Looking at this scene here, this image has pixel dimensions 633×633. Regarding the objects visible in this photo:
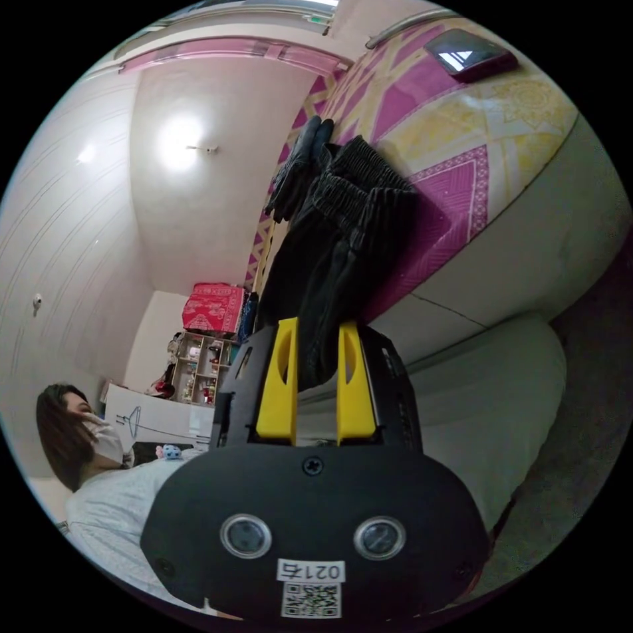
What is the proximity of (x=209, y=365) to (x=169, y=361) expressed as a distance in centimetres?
79.7

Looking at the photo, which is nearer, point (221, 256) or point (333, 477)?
point (333, 477)

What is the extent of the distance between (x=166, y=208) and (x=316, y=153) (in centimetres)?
280.7

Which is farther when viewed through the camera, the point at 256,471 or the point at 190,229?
the point at 190,229

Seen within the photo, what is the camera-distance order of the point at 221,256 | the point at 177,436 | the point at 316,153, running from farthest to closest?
1. the point at 221,256
2. the point at 177,436
3. the point at 316,153

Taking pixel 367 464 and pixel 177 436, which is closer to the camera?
pixel 367 464

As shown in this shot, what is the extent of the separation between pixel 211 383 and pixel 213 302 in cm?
147.9

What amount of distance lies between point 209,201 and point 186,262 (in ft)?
4.57

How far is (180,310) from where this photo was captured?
11.227ft

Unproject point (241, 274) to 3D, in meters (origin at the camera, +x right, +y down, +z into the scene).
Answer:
(-1.365, -0.758, 3.239)

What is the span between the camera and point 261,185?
1912 millimetres

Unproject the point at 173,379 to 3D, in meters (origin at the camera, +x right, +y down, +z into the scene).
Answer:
(-2.494, 1.085, 2.622)

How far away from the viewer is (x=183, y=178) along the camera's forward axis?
160.8 cm

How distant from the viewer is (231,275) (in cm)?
324.0

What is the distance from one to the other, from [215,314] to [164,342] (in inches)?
50.64

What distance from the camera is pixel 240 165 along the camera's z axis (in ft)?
5.39

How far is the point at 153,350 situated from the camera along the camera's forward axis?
111.69 inches

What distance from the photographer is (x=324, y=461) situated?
0.05 m

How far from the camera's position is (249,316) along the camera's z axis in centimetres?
122.5

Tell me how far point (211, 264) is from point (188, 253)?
460 mm

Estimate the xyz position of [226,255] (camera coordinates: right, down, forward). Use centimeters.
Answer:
(-149.4, -101.0, 283.5)

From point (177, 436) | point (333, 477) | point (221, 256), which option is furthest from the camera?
point (221, 256)

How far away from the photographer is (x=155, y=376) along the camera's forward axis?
263.8cm
